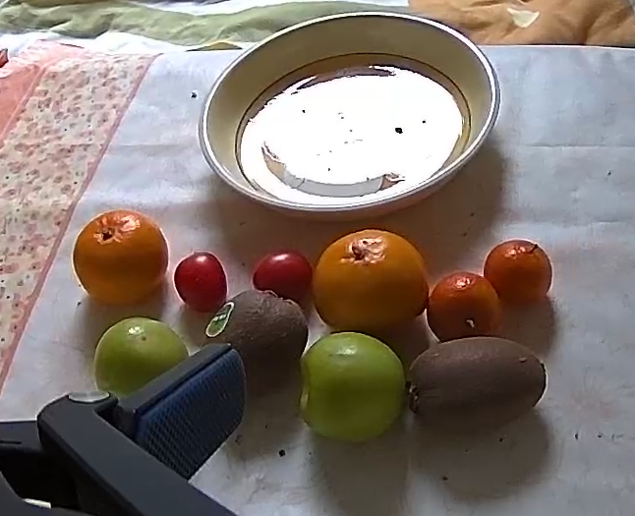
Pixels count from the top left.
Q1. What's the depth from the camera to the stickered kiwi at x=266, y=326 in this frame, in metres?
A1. 0.373 metres

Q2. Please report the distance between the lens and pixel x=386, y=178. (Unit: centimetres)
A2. 46.6 centimetres

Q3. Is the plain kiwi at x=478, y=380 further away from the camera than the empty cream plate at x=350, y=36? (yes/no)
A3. no

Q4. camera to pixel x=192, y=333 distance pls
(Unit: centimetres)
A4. 42.5 centimetres

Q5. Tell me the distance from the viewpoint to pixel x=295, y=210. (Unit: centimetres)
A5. 42.6 centimetres

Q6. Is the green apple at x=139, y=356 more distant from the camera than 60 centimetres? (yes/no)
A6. no

